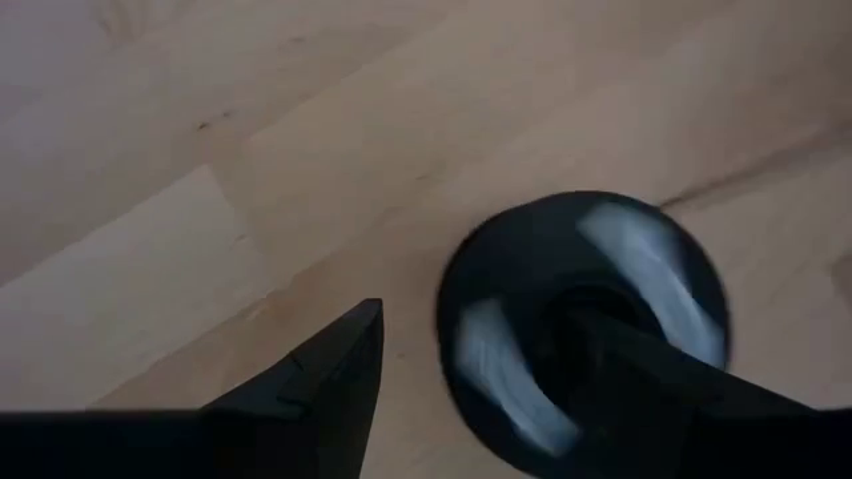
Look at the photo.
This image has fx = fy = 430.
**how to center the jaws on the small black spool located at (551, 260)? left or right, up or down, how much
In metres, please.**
Shift 0.017 metres to the right and 0.019 metres up.

